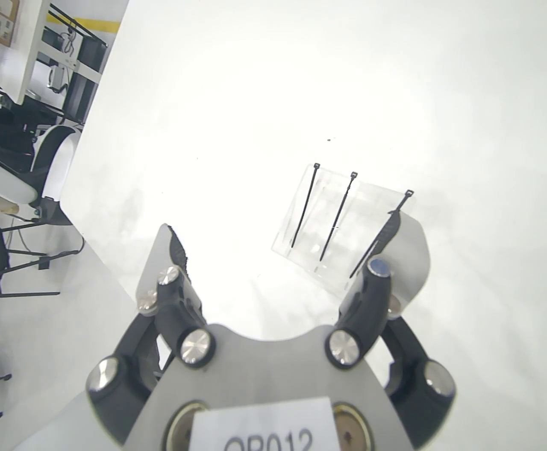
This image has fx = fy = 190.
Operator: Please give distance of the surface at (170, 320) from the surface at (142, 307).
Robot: 0.018 m
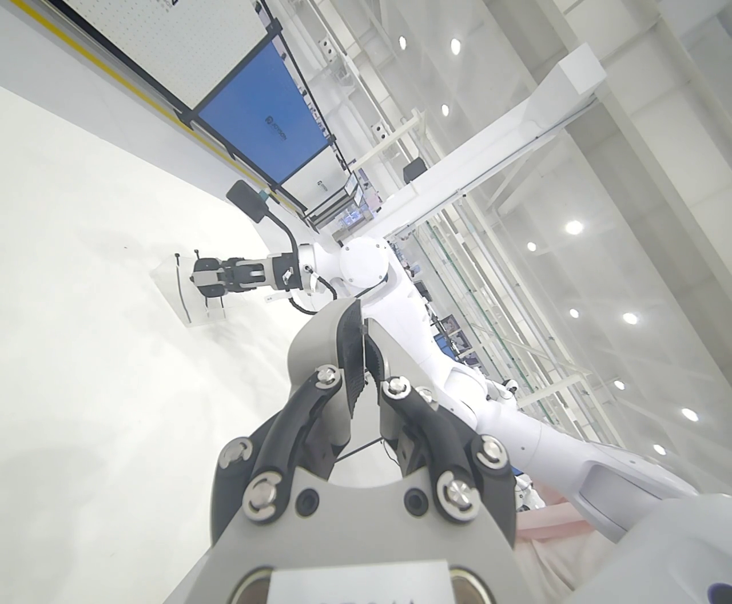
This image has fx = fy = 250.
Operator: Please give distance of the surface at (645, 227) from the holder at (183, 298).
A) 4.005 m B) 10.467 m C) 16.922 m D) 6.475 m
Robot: A)
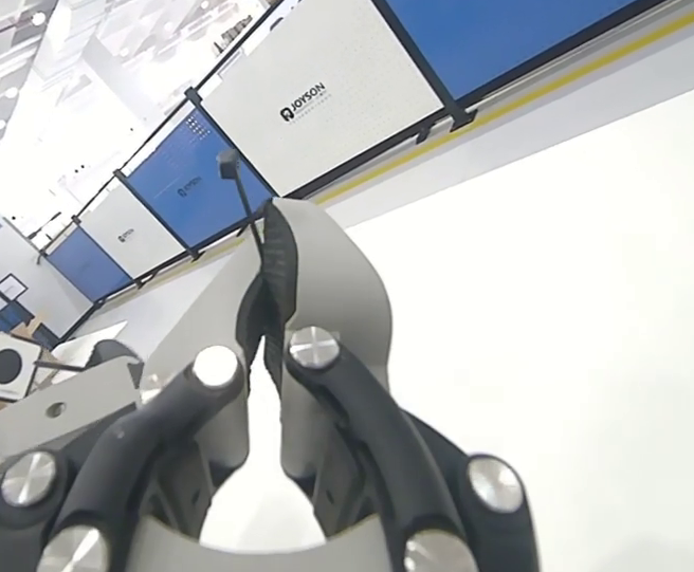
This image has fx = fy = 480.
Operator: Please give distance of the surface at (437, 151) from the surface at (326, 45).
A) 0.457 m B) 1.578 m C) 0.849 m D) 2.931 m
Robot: C)
